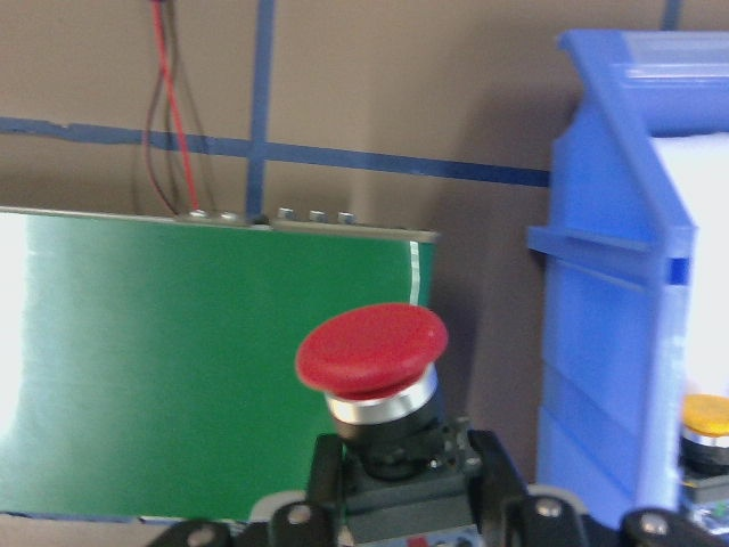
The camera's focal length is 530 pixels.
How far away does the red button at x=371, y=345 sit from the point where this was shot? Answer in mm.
Roughly 145 mm
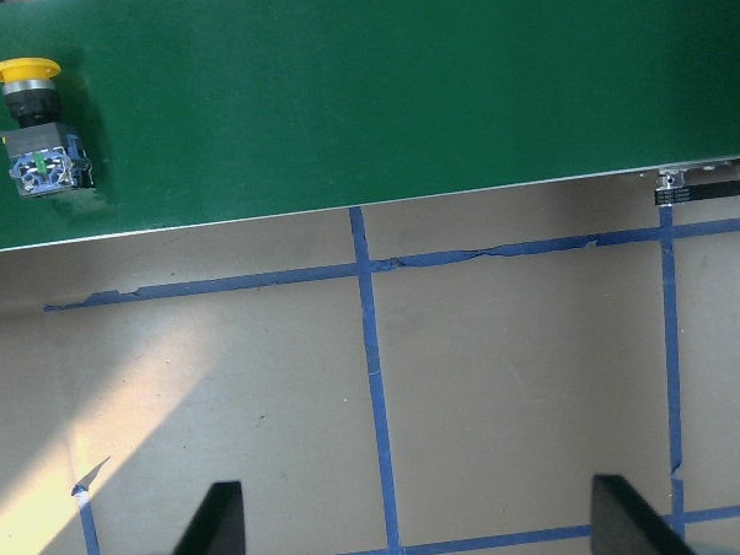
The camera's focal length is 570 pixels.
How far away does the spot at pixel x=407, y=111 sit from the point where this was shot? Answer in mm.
Roughly 356 mm
